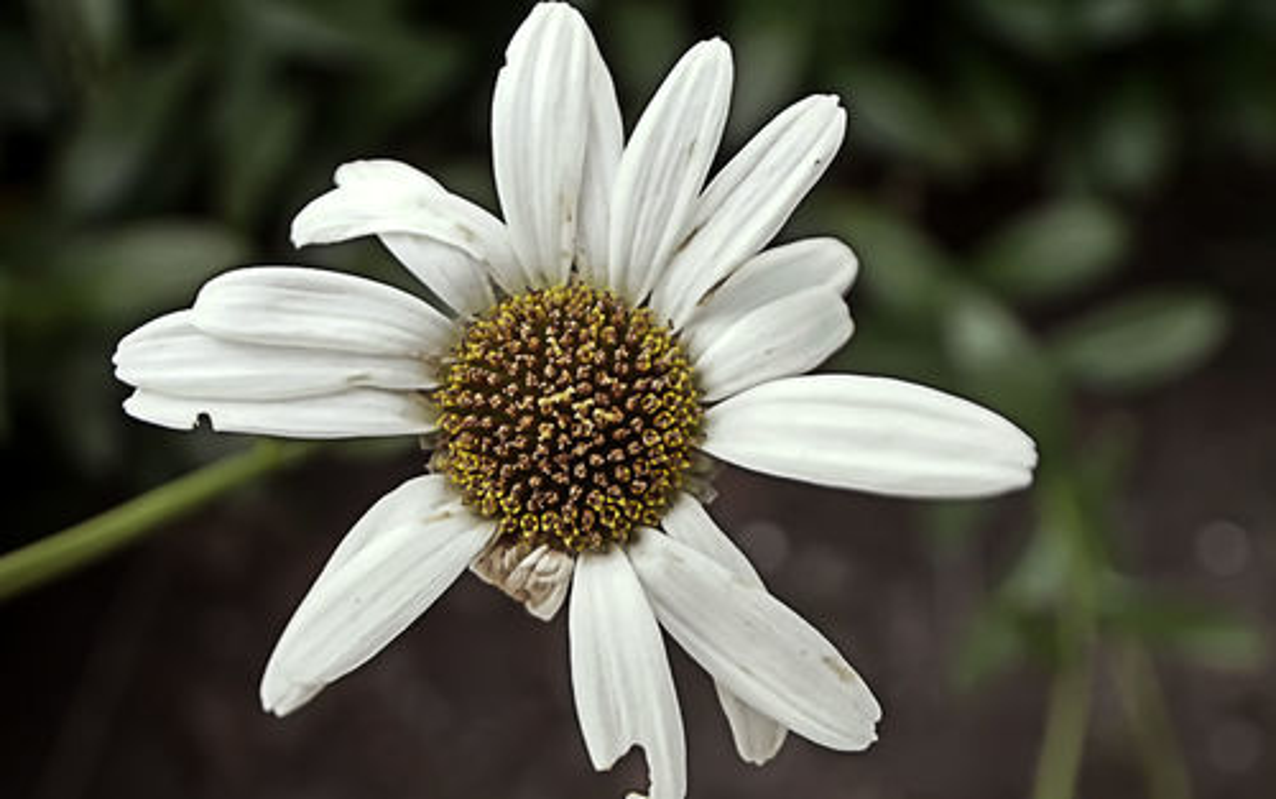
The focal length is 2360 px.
[INFO] the blurred green leaf @ 131,271 depth estimate: 255 millimeters
[INFO] range to the white petal @ 871,437: 176 millimeters
[INFO] the white petal @ 871,437 grasp width: 8 millimeters
[INFO] the green foliage @ 1142,340 width, estimated: 11 millimeters
[INFO] depth reading for the disc floret: 195 millimeters
